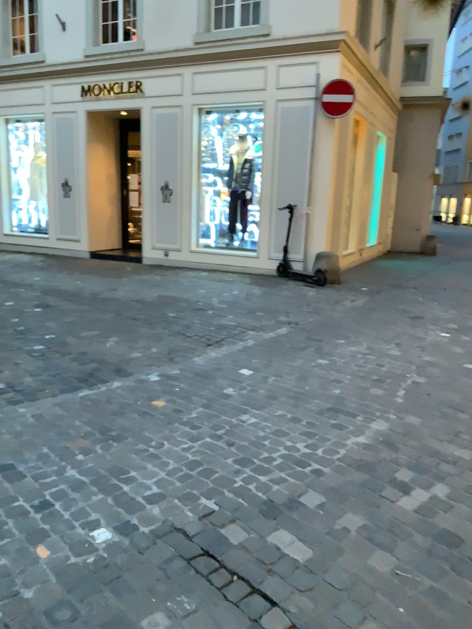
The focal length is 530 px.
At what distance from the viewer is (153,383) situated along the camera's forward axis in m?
3.79

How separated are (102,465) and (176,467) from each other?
36cm

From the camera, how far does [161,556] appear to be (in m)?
1.95

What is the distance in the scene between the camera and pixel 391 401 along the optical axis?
3498mm

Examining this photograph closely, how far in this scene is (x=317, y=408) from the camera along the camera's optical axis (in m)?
3.36

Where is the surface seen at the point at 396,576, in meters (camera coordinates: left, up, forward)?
(-0.58, -0.95, 1.93)

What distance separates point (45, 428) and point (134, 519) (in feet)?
3.62

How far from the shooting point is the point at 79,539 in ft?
6.66

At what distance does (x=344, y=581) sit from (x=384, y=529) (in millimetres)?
362

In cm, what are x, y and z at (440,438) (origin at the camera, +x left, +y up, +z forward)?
(-115, -69, 297)

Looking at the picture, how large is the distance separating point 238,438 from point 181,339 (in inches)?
84.7

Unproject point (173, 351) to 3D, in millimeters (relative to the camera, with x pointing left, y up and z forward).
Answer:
(538, -323, 4577)

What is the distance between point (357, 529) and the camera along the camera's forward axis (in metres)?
2.16

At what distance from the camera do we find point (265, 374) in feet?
13.3

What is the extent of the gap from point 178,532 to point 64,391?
5.95 feet

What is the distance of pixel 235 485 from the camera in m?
2.43

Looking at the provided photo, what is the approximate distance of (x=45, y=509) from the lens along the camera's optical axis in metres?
2.21

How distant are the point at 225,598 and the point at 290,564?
0.30 metres
